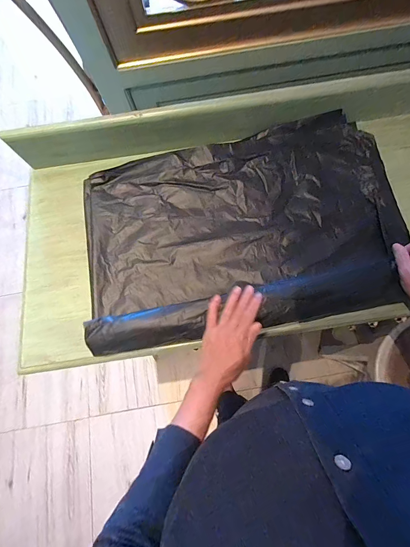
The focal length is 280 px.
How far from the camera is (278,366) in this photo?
4.036 feet

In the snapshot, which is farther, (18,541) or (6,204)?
(6,204)

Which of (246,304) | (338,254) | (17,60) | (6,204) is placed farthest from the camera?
(17,60)

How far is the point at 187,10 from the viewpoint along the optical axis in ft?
1.790

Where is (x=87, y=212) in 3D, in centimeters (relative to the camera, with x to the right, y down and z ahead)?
(-23.4, -12.2, 57.4)

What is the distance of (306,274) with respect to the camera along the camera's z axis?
50.3 centimetres

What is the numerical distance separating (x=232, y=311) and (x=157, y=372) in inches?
36.59

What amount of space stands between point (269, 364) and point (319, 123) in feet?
3.181

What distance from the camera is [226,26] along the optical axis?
70.9 cm

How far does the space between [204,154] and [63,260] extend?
1.136 feet

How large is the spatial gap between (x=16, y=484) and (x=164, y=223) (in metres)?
1.317

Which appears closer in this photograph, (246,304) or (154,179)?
(246,304)

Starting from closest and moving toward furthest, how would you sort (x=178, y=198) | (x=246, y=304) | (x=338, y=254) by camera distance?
1. (x=246, y=304)
2. (x=338, y=254)
3. (x=178, y=198)

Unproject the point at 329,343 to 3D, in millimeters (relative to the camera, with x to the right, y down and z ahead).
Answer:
(538, 300, 1217)

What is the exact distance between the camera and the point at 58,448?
1.225 meters

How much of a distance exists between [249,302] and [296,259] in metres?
0.137

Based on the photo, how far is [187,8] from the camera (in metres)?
0.539

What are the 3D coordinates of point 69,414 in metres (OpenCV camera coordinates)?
(-0.568, 0.593, 1.255)

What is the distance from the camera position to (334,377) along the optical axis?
46.86 inches

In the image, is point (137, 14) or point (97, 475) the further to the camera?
point (97, 475)

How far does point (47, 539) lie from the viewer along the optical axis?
3.748ft

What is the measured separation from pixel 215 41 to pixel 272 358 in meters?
1.141

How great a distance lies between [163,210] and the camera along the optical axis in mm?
567
